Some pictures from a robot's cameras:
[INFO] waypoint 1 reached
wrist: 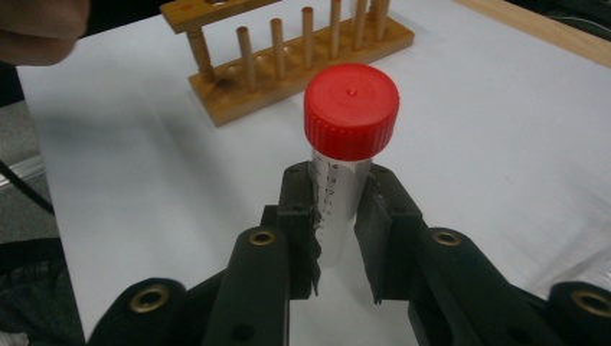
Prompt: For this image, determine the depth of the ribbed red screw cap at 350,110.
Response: 52 millimetres.

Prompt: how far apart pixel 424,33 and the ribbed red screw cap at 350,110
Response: 378 millimetres.

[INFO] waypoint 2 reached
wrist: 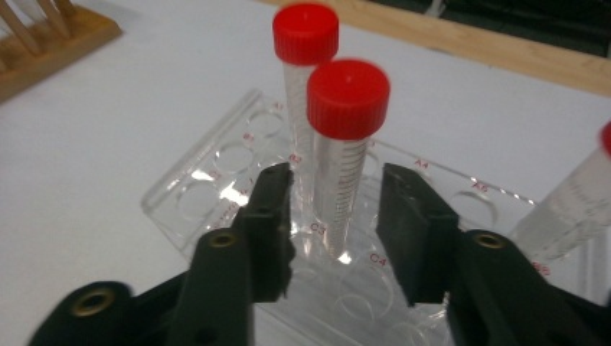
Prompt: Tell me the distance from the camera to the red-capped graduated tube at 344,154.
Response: 87 millimetres.

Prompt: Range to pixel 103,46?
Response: 311 millimetres.

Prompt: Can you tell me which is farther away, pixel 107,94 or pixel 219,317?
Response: Pixel 107,94.

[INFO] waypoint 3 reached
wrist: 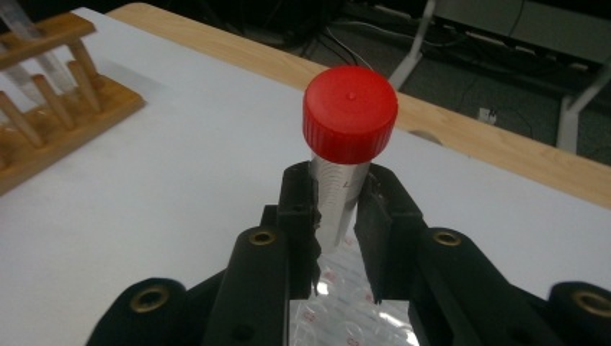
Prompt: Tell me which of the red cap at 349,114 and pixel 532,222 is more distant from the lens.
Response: Pixel 532,222.

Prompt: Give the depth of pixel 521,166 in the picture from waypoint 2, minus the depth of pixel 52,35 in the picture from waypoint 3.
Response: -61 millimetres.

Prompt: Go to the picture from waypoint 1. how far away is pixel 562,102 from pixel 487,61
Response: 83 millimetres.

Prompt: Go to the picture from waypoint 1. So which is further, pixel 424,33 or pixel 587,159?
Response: Pixel 424,33.

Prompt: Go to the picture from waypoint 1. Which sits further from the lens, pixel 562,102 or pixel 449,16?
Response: Pixel 449,16.

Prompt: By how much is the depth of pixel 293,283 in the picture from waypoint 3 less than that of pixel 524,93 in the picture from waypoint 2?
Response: 181 millimetres.

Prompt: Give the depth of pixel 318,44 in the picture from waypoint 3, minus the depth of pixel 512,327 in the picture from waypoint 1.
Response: 1645 millimetres.

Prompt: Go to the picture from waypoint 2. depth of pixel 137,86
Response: 275 millimetres.

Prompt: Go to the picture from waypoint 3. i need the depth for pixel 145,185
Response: 285 millimetres.

